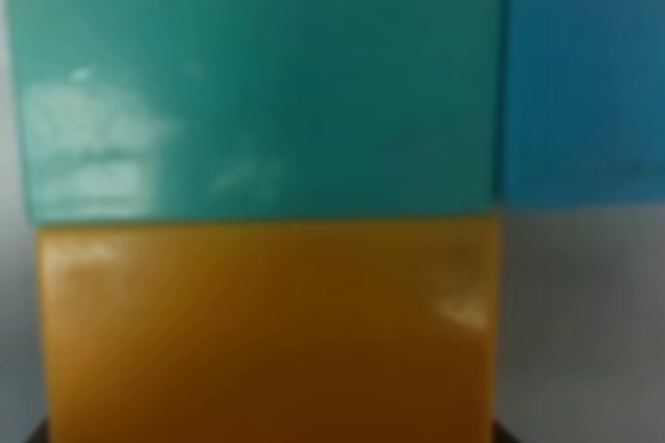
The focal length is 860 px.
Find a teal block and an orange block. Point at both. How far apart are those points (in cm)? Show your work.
Teal block: at (249, 43), depth ≈ 8.0 cm
Orange block: at (268, 386), depth ≈ 8.8 cm
Difference in the image plane ≈ 3.3 cm
Depth difference = 8.8 − 8.0 = 0.8 cm
Distance = √(difference in the image plane² + depth difference²) = √(3.3² + 0.8²) = 3.4 cm
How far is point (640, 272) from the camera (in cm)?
10.9
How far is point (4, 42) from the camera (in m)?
0.105
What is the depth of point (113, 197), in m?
0.084
